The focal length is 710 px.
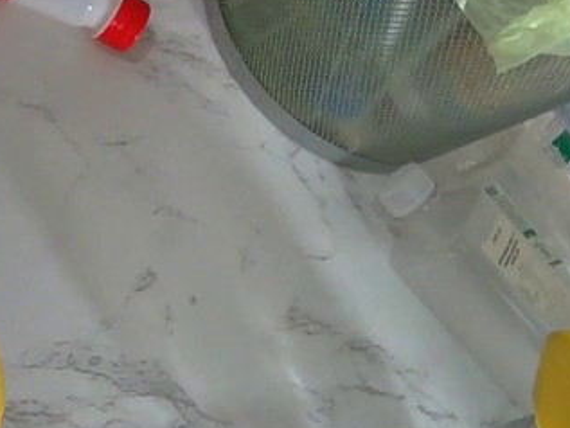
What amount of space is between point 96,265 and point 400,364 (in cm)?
18.4

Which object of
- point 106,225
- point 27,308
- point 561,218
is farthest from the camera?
point 561,218

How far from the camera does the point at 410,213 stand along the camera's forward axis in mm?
412

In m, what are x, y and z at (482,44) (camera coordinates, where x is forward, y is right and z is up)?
(0.313, 0.089, 0.076)

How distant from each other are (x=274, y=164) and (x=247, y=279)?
72 millimetres

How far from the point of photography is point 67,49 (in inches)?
13.92

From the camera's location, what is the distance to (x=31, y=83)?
338 mm

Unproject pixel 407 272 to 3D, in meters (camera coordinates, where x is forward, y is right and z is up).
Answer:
(0.426, 0.072, -0.034)

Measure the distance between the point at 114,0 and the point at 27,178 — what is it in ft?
0.324

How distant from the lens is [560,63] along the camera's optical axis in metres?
0.306

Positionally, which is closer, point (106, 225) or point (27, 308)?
point (27, 308)

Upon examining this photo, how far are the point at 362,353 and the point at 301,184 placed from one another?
100mm

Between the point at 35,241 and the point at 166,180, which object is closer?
the point at 35,241

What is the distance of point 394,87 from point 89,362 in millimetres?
197

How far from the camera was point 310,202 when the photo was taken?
0.412m

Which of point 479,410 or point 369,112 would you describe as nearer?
point 369,112

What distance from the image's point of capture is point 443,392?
0.424 metres

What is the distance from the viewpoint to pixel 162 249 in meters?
0.351

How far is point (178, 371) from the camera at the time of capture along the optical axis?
13.29 inches

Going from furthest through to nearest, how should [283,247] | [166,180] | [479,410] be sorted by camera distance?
[479,410] → [283,247] → [166,180]

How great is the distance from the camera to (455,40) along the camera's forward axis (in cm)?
31.8

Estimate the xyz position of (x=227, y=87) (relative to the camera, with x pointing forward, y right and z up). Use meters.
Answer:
(0.404, -0.033, 0.074)

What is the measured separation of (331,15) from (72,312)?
0.185 m
